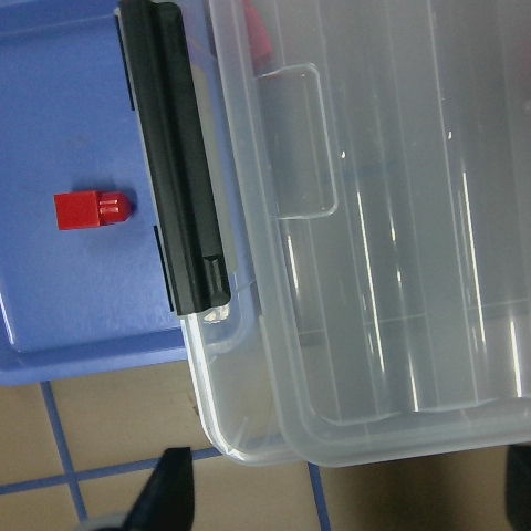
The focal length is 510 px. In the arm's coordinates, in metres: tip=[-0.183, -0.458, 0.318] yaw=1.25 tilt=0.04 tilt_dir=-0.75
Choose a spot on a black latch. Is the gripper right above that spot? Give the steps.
Black latch: at (156, 52)
Where the gripper would land: (331, 281)
Offset right in the picture ≈ -0.102 m
Offset up in the picture ≈ 0.160 m
Picture right, in the arm's axes = (cos(yaw), sin(yaw)) = (cos(1.25), sin(1.25)) = (0.315, 0.949)
Picture up, in the arm's axes = (-sin(yaw), cos(yaw)) = (-0.949, 0.315)
Move = offset right × picture right + offset up × picture up = -0.102 × (0.315, 0.949) + 0.160 × (-0.949, 0.315) = (-0.184, -0.046) m
Target = tip + move = (-0.183, -0.458) + (-0.184, -0.046) = (-0.367, -0.504) m
Length of the move = √((-0.184)² + (-0.046)²) = 0.190 m
Lined up (within 0.02 m)? 0.190 ≥ 0.02, so no
